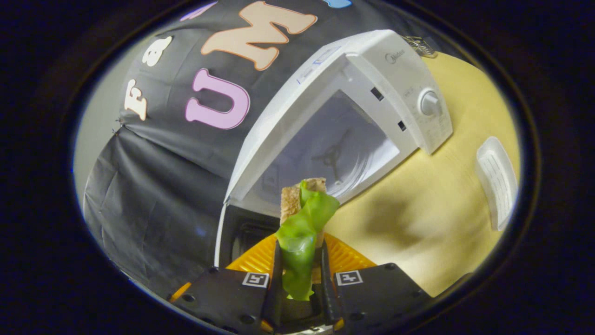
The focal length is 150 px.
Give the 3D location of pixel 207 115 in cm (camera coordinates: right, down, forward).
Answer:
(-39.6, -27.9, 52.4)

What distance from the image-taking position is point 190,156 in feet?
2.177

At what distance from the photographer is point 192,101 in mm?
454

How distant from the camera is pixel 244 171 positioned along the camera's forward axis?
22.3 centimetres

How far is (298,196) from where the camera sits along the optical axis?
0.434ft

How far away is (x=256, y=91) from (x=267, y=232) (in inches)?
21.08

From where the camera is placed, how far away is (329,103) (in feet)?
0.525

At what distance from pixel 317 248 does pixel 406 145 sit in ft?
0.776

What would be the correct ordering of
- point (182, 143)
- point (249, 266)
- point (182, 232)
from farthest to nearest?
point (182, 232) > point (182, 143) > point (249, 266)

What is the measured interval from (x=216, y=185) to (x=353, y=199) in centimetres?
69.7

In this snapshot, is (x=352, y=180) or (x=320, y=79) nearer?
(x=320, y=79)

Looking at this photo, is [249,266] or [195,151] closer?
[249,266]

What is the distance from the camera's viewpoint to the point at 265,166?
21.9 centimetres

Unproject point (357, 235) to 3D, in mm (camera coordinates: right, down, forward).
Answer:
(130, 157, 279)

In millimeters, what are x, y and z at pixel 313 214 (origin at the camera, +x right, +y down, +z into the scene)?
(12, 37, 110)

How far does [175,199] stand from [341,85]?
91.3cm

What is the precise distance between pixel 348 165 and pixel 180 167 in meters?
0.799

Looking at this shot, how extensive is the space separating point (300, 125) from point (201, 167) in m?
0.789

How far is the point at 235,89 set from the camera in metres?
0.460

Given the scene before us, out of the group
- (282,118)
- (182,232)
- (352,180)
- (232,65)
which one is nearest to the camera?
(282,118)

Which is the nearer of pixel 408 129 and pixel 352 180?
pixel 408 129

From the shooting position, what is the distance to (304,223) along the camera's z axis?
10.6 centimetres

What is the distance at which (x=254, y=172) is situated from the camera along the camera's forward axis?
227mm
